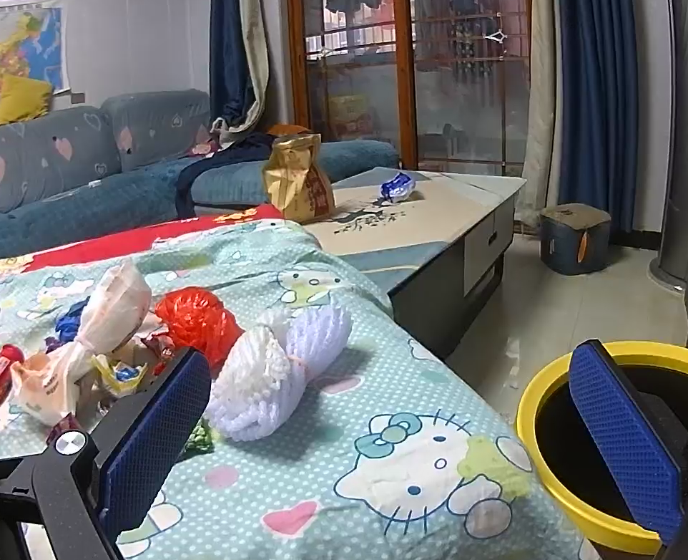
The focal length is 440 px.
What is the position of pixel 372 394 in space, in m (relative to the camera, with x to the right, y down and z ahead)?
(0.020, 0.086, 0.320)

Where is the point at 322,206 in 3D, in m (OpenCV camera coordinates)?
(-0.064, -0.212, 1.269)

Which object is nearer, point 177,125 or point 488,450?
point 488,450

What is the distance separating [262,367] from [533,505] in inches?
7.65

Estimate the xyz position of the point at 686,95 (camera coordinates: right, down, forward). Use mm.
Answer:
(1315, -679, 1203)

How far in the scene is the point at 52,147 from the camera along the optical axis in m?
2.18

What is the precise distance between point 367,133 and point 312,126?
0.45m

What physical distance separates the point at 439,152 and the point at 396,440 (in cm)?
252.3

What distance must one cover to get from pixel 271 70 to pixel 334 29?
51.5 cm

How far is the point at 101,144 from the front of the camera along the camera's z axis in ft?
8.10

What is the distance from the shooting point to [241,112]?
8.744ft

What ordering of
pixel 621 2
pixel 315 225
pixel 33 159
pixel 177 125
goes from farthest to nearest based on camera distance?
pixel 177 125 → pixel 33 159 → pixel 621 2 → pixel 315 225

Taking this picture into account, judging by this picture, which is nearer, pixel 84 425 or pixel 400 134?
pixel 84 425

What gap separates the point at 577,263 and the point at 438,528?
1.73 meters

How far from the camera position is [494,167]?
7.866ft

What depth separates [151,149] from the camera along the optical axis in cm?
274.7

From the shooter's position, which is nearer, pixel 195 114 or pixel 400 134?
pixel 400 134

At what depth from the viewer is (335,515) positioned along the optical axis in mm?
219

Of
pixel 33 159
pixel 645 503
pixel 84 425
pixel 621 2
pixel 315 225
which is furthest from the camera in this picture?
pixel 33 159

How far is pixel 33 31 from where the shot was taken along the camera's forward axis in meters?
2.08

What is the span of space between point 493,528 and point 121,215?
2201mm

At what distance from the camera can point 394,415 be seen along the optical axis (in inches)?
11.61

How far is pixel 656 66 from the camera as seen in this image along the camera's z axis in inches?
58.25
